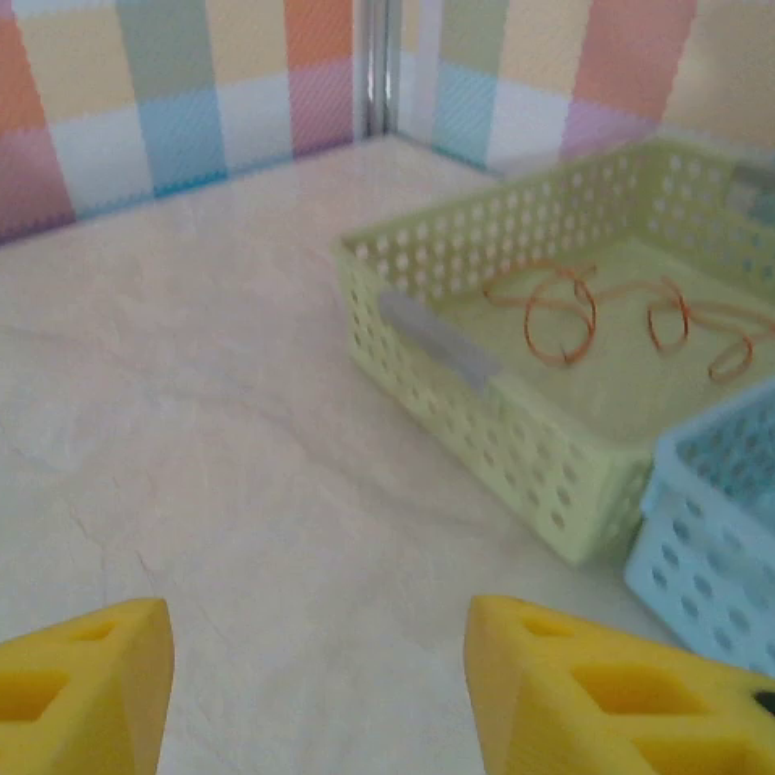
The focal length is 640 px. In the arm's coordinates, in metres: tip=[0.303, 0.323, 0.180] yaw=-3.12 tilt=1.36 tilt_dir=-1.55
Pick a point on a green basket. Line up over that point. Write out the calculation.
Green basket: at (445, 364)
Spot straight below the gripper: below the image
Gap right in the image ≈ 0.058 m
Gap up in the image ≈ 0.181 m
Image right, in the arm's axes = (cos(yaw), sin(yaw)) = (cos(-3.12), sin(-3.12)) = (-1.000, -0.022)
Image up, in the arm's axes = (-sin(yaw), cos(yaw)) = (0.022, -1.000)
Move = gap right × image right + gap up × image up = 0.058 × (-1.000, -0.022) + 0.181 × (0.022, -1.000) = (-0.054, -0.182) m
Goal = tip + move = (0.303, 0.323) + (-0.054, -0.182) = (0.249, 0.141) m
Distance to move = √((-0.054)² + (-0.182)²) = 0.190 m
Lined up before the move (within 0.02 m)? 0.190 ≥ 0.02, so no
